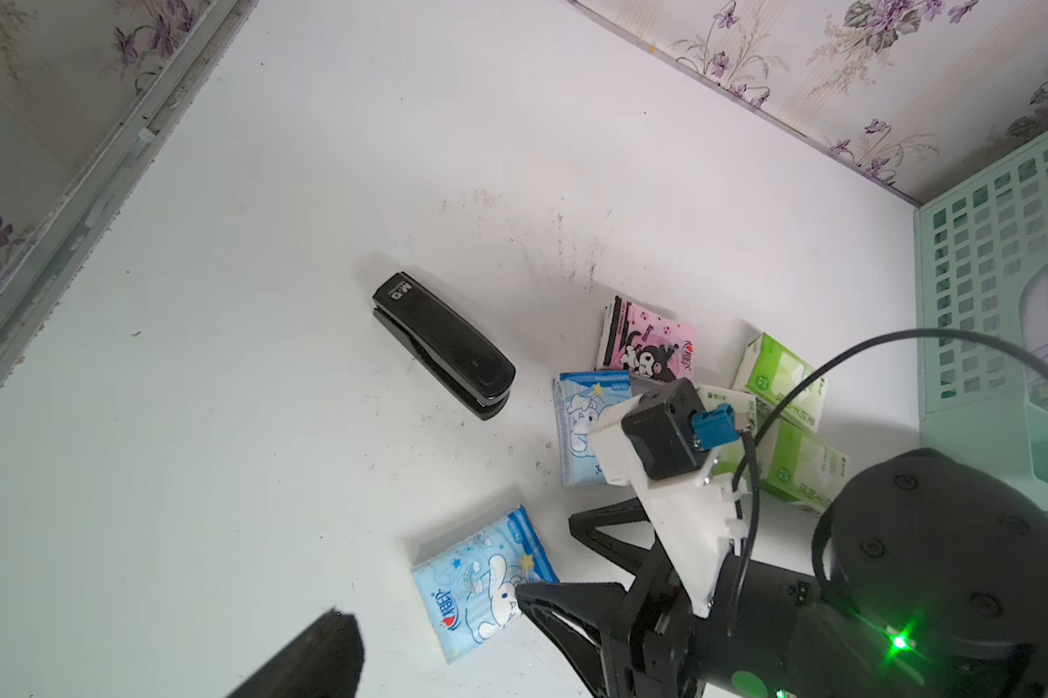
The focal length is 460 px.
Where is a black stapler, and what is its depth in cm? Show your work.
Pixel: (462, 359)
Edge pixels: (385, 282), (505, 402)
Apparent span = √((505 - 385)² + (402 - 282)²) = 170 px
True span ≈ 10.4 cm
Depth = focal length · true span / apparent span = 460 · 10.4 / 170 = 28.1 cm
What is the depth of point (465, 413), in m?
0.320
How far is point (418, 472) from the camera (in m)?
0.300
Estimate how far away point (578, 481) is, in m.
0.311
